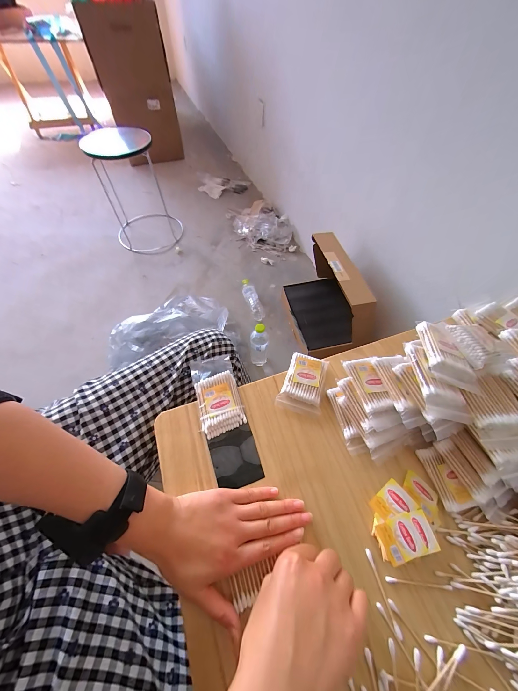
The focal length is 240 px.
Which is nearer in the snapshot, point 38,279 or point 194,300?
point 194,300

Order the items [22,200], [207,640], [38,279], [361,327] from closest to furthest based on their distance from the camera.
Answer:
1. [207,640]
2. [361,327]
3. [38,279]
4. [22,200]

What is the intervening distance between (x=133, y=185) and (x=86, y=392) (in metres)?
1.84

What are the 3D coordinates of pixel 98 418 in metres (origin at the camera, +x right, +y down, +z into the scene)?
(-0.230, 0.104, 0.351)

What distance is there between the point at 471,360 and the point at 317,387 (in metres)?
0.19

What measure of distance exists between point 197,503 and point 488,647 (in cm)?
32.0

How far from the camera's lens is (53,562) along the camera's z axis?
0.26 metres

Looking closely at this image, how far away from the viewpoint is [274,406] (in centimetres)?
36.0

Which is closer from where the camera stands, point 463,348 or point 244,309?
point 463,348

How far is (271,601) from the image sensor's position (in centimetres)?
19.9

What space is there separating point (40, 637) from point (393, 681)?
33.4 centimetres

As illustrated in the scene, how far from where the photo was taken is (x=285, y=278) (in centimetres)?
121.0

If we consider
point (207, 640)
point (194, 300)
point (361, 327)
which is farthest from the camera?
point (194, 300)

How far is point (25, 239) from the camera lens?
4.619ft

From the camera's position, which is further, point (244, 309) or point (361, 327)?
point (244, 309)

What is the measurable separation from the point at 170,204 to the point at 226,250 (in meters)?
0.55

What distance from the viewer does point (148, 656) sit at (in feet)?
0.83

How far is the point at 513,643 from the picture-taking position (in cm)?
23.6

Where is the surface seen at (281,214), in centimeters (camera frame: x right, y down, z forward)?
(12.3, -72.8, 136.4)

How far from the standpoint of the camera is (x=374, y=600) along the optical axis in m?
0.26

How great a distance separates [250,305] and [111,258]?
847 millimetres

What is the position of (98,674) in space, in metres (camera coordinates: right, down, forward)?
(-0.154, 0.315, 0.234)

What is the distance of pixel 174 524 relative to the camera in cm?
25.6
